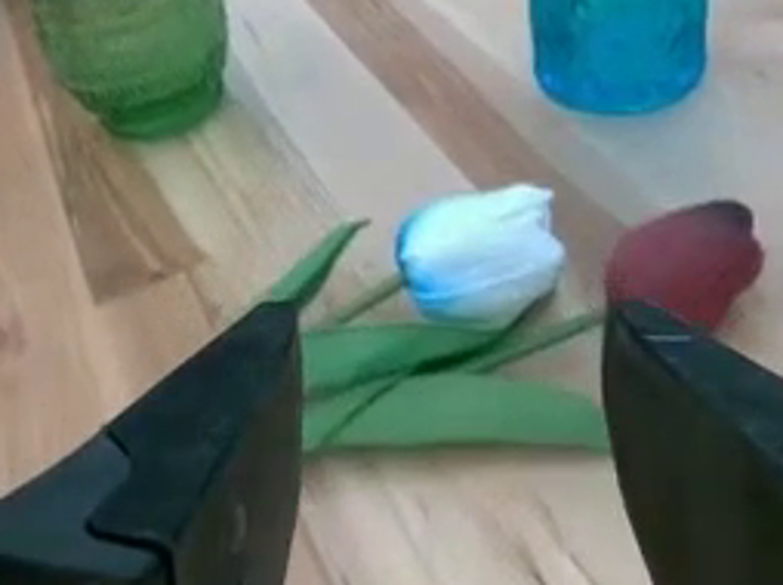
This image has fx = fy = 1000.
- A tight bounding box around the maroon tulip at 685,263 must grow to also include the white tulip at 479,250. Which side edge has to be pushed outward, the right or left one? Answer in JSON.
- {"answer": "left"}
- Suppose the white tulip at 479,250 is centered in the frame; which way should the camera turn to center the maroon tulip at 685,263 instead, left or right? Answer in JSON.
- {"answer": "right"}
